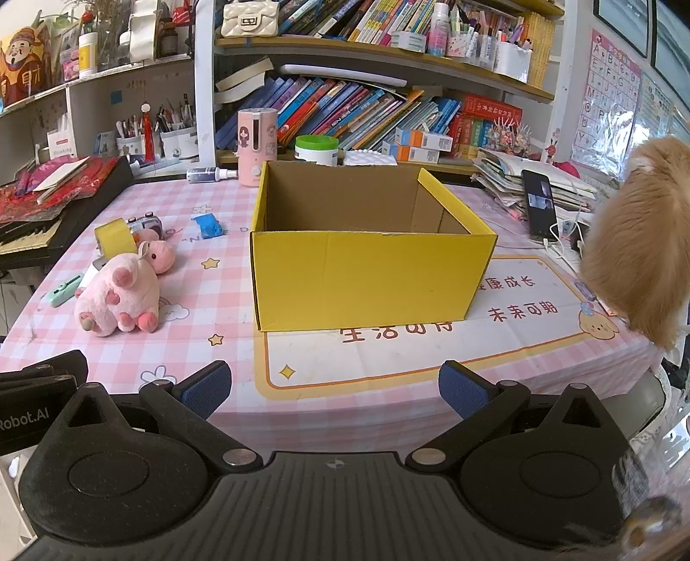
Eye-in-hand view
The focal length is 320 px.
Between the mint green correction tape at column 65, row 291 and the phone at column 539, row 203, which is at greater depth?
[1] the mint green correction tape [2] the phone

2

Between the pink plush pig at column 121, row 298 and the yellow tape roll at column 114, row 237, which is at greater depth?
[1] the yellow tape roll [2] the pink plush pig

1

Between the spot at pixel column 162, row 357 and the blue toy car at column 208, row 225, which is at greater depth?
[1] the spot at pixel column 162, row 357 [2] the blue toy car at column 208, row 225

2

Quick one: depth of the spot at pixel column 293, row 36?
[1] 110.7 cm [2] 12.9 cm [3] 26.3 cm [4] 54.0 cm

4

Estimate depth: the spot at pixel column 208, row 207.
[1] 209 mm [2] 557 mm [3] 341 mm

2

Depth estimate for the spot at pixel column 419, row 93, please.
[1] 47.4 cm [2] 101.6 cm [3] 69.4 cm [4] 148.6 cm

3

